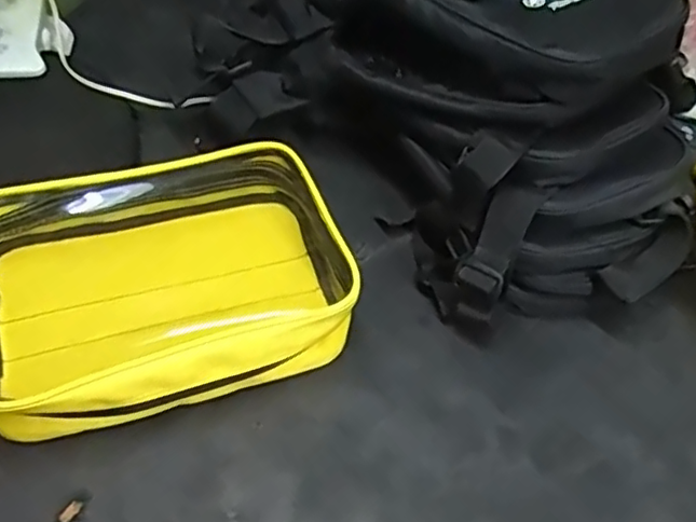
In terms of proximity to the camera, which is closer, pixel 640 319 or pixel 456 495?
pixel 456 495

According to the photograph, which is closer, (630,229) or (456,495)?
(456,495)

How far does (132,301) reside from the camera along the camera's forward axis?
19.64 inches

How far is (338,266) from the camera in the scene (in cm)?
46.6

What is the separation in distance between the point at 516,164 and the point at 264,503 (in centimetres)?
27.0

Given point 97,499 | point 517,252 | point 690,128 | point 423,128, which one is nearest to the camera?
point 97,499

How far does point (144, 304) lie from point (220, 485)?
15.2 centimetres

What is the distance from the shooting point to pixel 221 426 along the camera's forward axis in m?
0.445

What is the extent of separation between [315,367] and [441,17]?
0.837 ft

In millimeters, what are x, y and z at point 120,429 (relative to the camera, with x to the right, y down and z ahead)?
(-147, 109, 435)

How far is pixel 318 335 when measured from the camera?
436 mm

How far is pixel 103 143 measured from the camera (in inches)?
25.00

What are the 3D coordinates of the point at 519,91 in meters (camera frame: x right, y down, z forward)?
(0.113, -0.111, 0.442)

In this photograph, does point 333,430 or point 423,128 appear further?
point 423,128

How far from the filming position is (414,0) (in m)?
0.473

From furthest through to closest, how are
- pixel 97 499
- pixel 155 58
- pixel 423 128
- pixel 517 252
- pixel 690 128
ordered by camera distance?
pixel 155 58 → pixel 690 128 → pixel 423 128 → pixel 517 252 → pixel 97 499

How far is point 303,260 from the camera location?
0.536 meters

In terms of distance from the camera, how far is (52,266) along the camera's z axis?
50.2cm

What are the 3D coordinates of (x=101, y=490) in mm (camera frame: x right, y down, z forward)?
(-152, 142, 415)

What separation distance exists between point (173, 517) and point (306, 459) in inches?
3.45

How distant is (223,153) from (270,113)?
8.3 centimetres

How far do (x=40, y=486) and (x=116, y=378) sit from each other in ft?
0.304

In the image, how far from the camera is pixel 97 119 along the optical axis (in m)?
0.619
